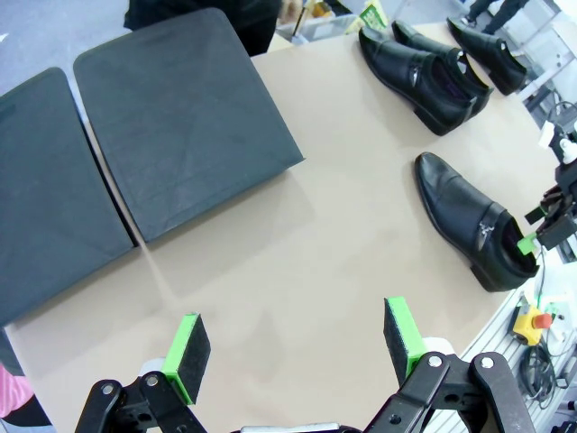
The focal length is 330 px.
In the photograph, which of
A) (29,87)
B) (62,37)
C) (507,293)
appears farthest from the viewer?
(62,37)

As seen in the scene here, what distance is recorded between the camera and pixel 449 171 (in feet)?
1.611

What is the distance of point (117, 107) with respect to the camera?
32.3cm

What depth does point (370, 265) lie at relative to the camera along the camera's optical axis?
1.472ft

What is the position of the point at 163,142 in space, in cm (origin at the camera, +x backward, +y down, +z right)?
(-34.2, -8.9, -14.2)

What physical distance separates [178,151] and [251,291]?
0.190 metres

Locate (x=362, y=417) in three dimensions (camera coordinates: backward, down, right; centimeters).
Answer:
(-38.1, 26.4, 9.8)

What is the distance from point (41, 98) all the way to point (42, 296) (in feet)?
0.744

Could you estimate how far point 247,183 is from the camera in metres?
0.373

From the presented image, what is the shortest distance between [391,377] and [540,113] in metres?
2.979

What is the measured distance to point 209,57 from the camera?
0.367 m

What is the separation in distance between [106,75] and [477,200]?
543mm

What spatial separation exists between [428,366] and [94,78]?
413 mm

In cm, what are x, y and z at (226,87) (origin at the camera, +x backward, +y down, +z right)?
(-37.3, -16.5, -7.8)

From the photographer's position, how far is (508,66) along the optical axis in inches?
24.47

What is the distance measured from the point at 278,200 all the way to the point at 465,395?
1.236 feet

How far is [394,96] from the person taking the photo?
1.851 feet

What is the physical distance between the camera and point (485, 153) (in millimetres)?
589

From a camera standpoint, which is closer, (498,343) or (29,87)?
(29,87)

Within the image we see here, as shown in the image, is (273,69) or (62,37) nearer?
(273,69)

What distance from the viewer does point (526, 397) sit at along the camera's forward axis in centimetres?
57.7

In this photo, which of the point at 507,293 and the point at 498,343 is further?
the point at 498,343

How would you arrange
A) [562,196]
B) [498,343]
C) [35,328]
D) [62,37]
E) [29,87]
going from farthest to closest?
[62,37], [498,343], [562,196], [35,328], [29,87]
